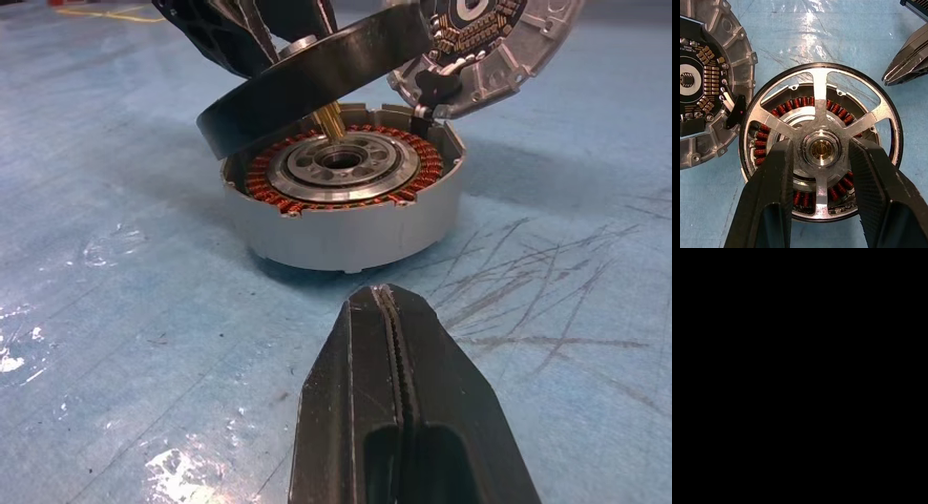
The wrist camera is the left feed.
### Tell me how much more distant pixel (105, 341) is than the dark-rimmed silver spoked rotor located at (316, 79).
2.8 cm

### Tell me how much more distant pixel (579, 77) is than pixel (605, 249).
14.9 cm

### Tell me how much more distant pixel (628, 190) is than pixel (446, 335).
10.7 cm

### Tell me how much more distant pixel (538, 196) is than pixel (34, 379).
5.5 cm

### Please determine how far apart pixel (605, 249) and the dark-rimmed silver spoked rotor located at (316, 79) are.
12.5 cm

